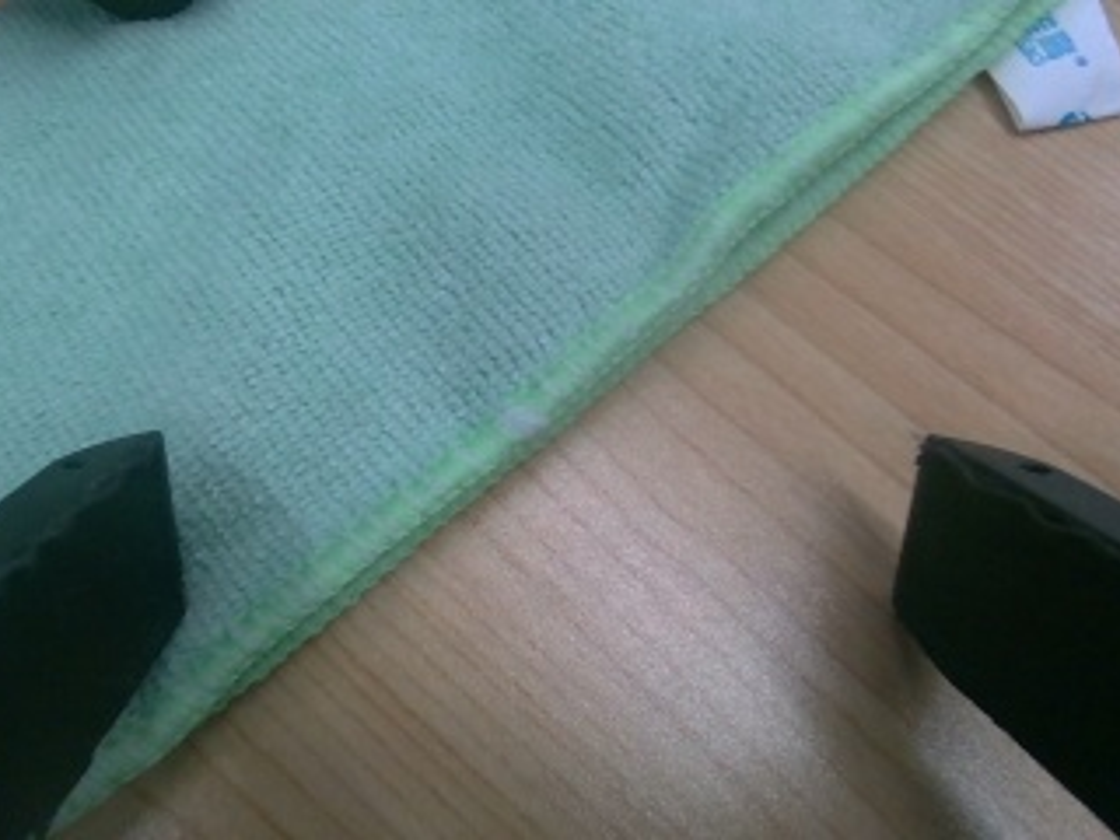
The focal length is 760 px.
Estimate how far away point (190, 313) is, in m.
0.111
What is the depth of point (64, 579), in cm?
6.5
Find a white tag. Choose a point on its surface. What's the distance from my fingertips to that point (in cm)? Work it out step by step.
Where the fingertips would meet: at (527, 478), depth ≈ 11.2 cm
White tag: at (1062, 71), depth ≈ 12.9 cm
Forward = object depth − fingertip depth = 12.9 − 11.2 = 1.7 cm
Right of the fingertips ≈ 9.3 cm
Down from the fingertips ≈ -6.8 cm
Distance = √(forward² + right² + down²) = √(1.7² + 9.3² + (-6.8)²) = 11.6 cm
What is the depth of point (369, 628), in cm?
9.7
